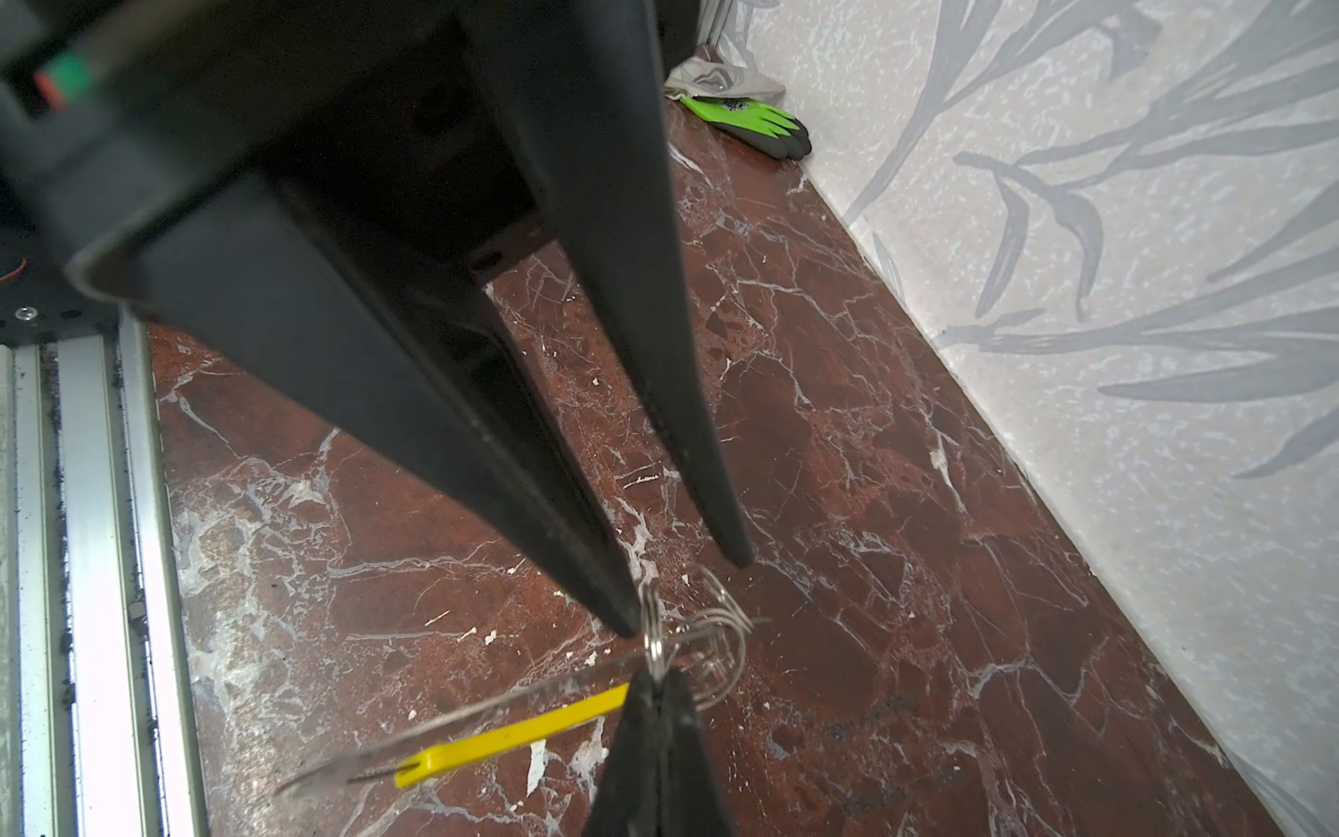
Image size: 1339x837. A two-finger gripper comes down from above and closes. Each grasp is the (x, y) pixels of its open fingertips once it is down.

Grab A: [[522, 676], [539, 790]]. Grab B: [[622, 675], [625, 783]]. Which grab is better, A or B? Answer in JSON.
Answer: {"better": "A", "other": "slips"}

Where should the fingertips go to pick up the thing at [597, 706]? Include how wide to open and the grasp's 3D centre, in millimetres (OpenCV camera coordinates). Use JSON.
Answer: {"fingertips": [[510, 702], [518, 772]], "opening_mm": 35, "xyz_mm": [-82, 175, 279]}

